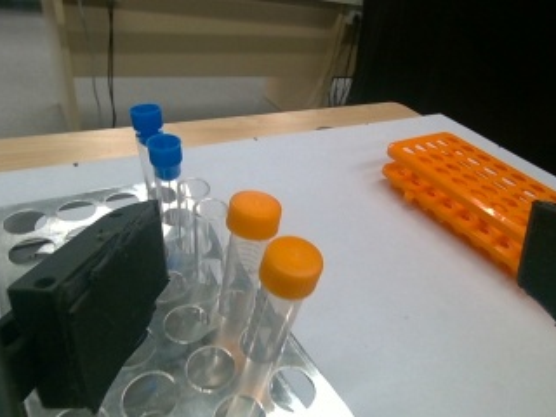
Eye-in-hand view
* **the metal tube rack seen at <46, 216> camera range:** 0.203 meters.
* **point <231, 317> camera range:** 0.170 meters.
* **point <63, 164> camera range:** 0.367 meters.
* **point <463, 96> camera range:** 1.277 meters.
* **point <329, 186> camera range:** 0.413 meters.
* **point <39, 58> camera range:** 2.393 meters.
